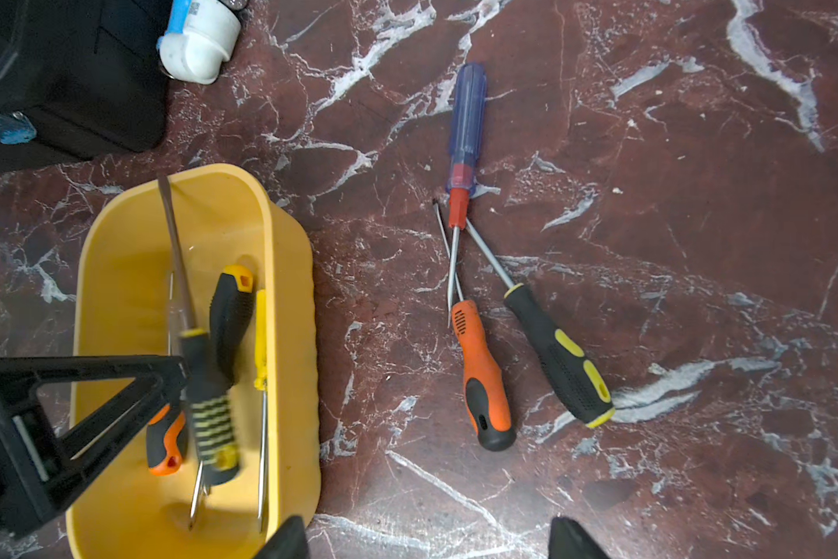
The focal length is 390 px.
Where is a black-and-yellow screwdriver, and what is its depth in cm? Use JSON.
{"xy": [559, 359], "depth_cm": 21.5}
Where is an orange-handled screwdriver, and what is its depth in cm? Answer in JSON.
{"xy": [485, 383], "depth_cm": 22.4}
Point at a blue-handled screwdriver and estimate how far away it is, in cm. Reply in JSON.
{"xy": [468, 123], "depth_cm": 25.4}
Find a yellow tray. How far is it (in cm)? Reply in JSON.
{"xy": [293, 311], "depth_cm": 25.0}
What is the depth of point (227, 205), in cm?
28.8
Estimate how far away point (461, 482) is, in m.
0.25
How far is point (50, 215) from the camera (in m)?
0.40
